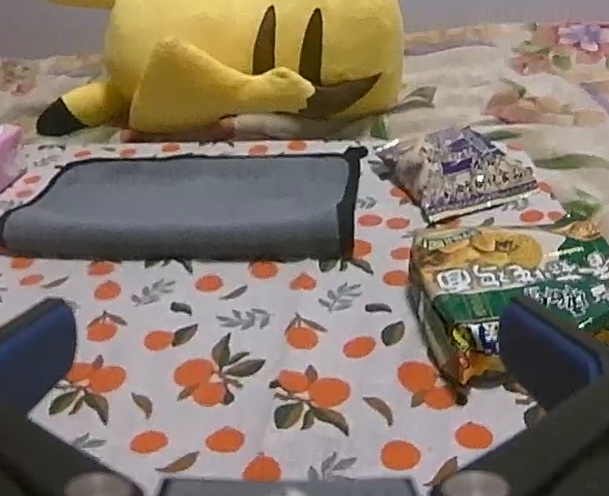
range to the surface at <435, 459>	13 in
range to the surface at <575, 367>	4 in
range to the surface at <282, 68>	29 in
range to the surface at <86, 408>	14 in
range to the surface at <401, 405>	14 in
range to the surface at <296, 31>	29 in
